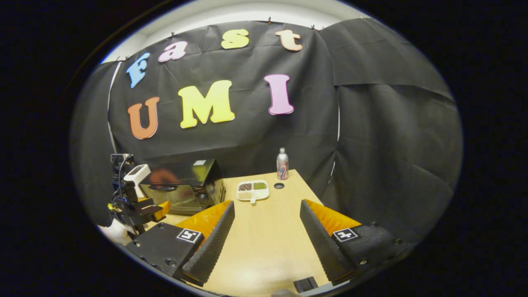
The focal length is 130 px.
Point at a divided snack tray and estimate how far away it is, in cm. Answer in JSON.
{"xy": [252, 189], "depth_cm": 62.4}
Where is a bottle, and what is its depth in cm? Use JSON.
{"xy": [283, 157], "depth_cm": 66.7}
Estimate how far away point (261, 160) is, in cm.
85.1
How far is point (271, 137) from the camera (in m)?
0.816
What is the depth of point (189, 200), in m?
0.401
